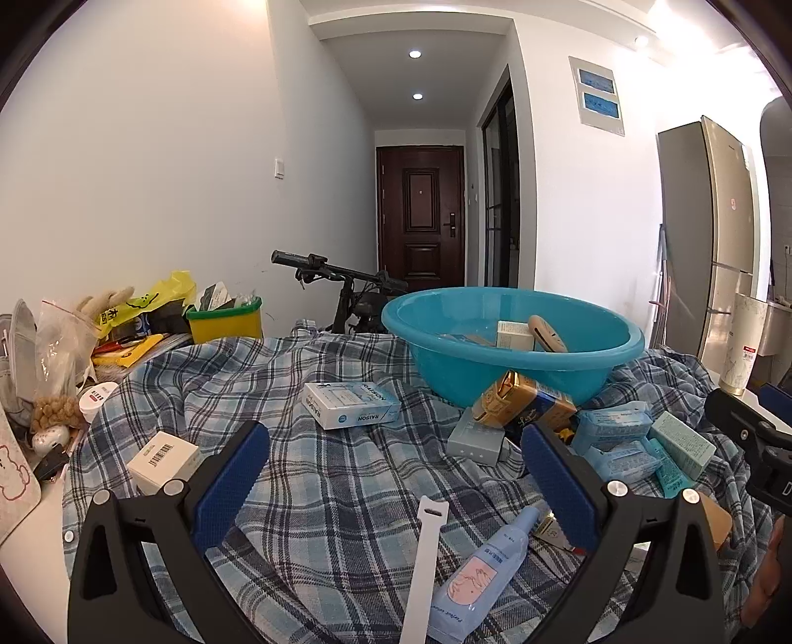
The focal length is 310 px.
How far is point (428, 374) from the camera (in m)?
0.330
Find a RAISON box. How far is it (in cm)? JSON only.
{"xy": [353, 404], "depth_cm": 28.0}
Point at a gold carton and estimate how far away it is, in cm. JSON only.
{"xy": [520, 404], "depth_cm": 23.2}
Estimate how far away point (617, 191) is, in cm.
126.1
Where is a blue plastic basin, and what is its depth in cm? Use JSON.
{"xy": [503, 361], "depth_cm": 23.1}
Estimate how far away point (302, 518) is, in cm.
17.5
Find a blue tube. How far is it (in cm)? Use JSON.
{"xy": [483, 575], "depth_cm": 13.0}
